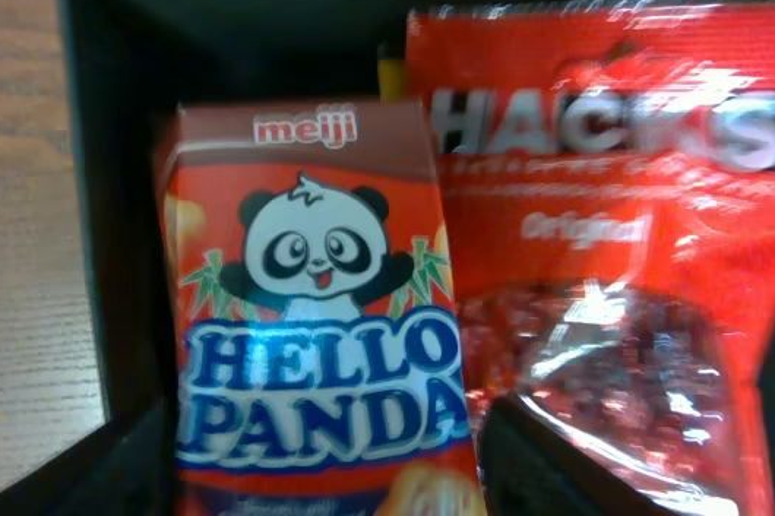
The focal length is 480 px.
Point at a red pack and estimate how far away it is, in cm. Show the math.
Location: (323, 415)
Edges: (175, 322), (452, 304)
Size in the image = sqrt((452 - 175)**2 + (322 - 304)**2) = 278 px
Actual size ~ 5.6 cm
Distance = focal length * actual size / size in the image = 480 * 5.6 / 278 = 9.7 cm
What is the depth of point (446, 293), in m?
0.097
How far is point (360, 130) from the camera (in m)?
0.103
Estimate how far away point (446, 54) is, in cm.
12.9
